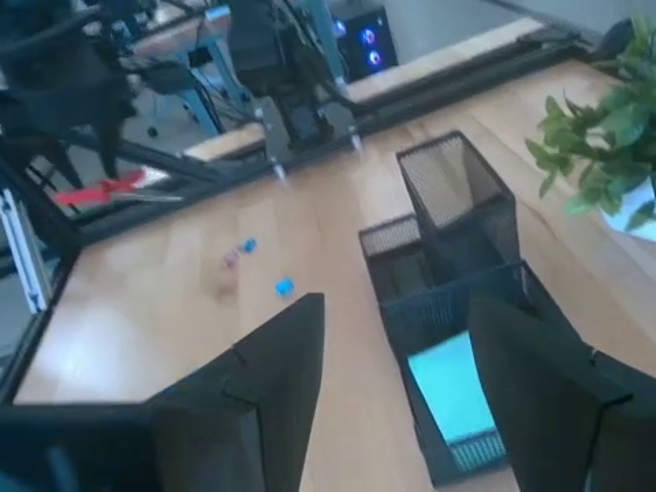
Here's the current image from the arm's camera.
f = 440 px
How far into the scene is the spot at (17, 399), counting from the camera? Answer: 17.4 inches
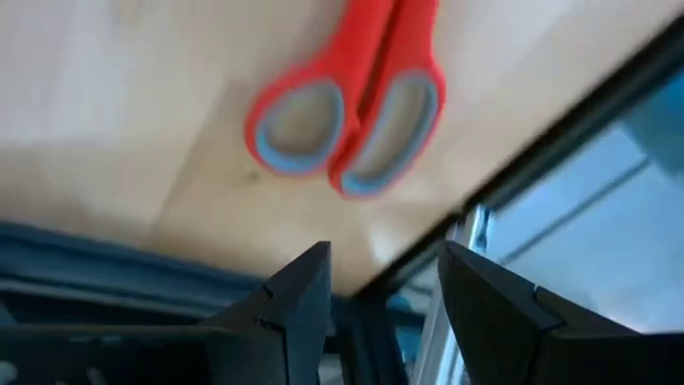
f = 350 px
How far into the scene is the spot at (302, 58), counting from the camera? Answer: 5.2 inches
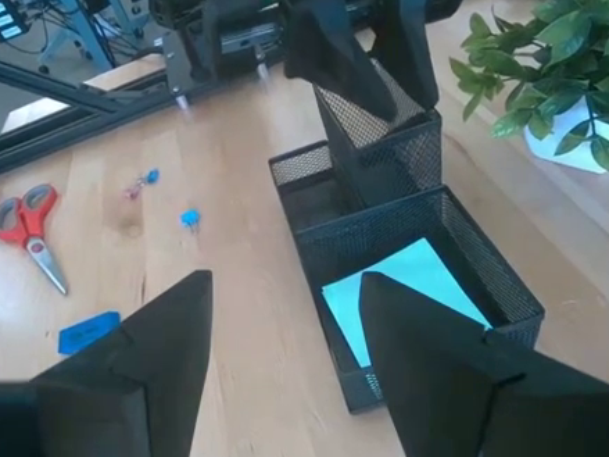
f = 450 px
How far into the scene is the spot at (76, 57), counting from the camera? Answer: 110.5 inches
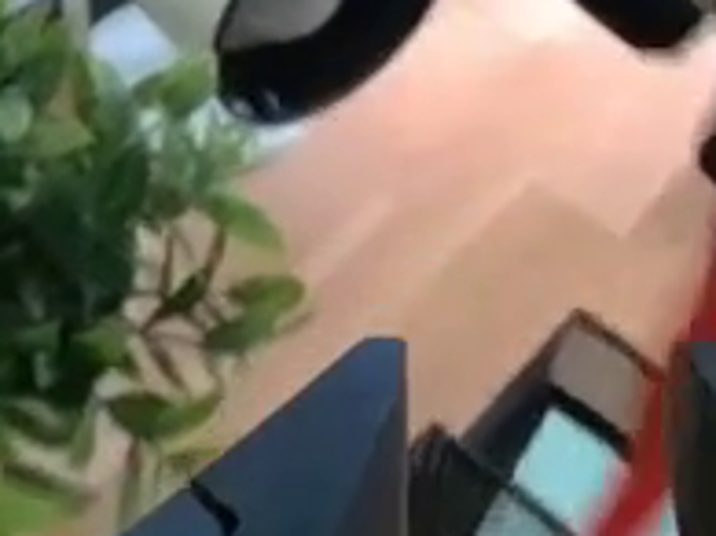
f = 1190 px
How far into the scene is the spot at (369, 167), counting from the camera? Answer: 20.6 inches
